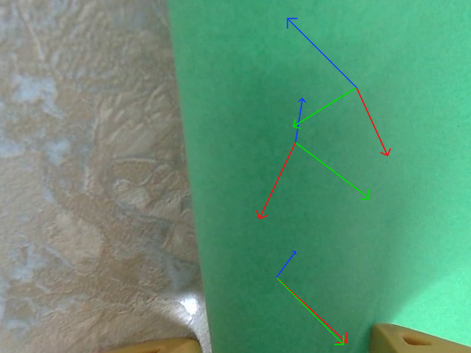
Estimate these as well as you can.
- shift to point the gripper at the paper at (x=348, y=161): right: 0.015 m, up: 0.049 m
